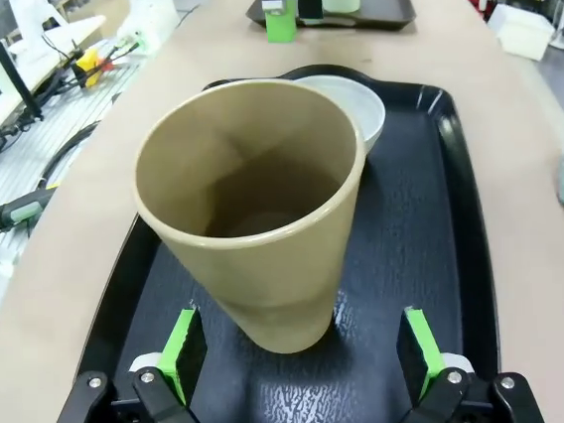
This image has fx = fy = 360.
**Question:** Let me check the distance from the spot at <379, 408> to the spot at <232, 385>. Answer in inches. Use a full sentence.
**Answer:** The distance from the spot at <379, 408> to the spot at <232, 385> is 3.9 inches.

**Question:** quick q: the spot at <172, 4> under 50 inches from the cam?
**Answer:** yes

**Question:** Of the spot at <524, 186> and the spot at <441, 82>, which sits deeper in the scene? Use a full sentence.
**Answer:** Comparing the spot at <524, 186> with the spot at <441, 82>, the object at greater depth is the spot at <441, 82>.

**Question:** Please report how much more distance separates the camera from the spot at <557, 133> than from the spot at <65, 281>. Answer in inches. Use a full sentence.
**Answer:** The offset in depth of the spot at <557, 133> relative to the spot at <65, 281> is 51.1 inches.

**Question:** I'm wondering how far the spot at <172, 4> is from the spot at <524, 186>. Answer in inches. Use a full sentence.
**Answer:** The real-world distance between the spot at <524, 186> and the spot at <172, 4> is approximately 36.3 inches.

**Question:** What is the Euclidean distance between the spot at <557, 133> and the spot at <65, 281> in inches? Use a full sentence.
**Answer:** A string stretched from the spot at <557, 133> to the spot at <65, 281> would measure 88.7 inches.

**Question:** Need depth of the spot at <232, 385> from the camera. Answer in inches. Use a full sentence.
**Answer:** In camera coordinates, the spot at <232, 385> has a depth of 8.9 inches.

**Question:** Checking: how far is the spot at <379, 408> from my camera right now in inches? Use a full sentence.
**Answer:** The distance from the camera to the spot at <379, 408> is 8.1 inches.

